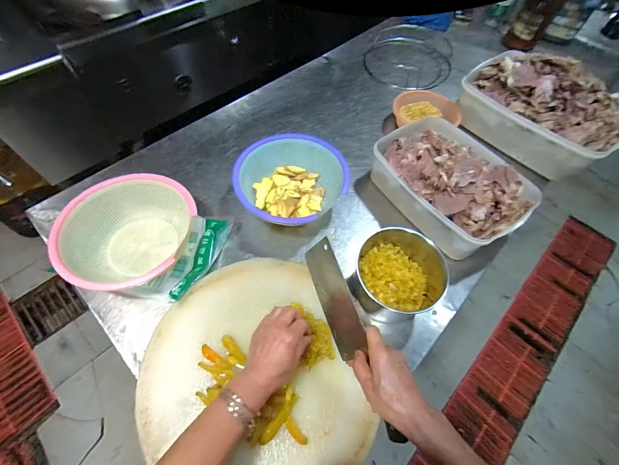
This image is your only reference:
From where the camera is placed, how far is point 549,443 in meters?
1.139

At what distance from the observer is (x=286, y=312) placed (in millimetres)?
452

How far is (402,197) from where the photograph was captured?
65.4 centimetres

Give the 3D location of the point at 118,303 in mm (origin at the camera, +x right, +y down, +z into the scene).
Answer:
(-358, 133, 556)

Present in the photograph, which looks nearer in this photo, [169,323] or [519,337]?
[169,323]

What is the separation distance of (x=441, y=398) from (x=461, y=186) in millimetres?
970

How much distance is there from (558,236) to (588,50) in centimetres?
101.8

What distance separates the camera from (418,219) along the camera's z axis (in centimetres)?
64.4

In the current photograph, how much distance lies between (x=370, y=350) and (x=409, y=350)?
0.211m

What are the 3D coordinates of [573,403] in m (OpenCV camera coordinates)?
(1.063, 0.685, 1.192)

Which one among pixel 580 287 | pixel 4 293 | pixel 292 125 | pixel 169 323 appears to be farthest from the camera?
pixel 580 287

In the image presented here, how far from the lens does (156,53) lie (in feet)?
4.103

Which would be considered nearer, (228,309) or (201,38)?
(228,309)

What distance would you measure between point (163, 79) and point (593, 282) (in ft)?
7.745

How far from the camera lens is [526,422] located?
117.2 centimetres

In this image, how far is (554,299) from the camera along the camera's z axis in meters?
1.487

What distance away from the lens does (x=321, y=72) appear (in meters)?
1.009

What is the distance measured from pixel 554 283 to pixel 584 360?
0.389 m

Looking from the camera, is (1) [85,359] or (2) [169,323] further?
(1) [85,359]

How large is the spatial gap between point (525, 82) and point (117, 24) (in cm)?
135.8

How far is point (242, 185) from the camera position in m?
0.651

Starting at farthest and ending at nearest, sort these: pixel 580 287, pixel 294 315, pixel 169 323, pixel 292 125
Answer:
1. pixel 580 287
2. pixel 292 125
3. pixel 169 323
4. pixel 294 315

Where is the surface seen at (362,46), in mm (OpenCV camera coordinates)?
(192, -669, 1064)
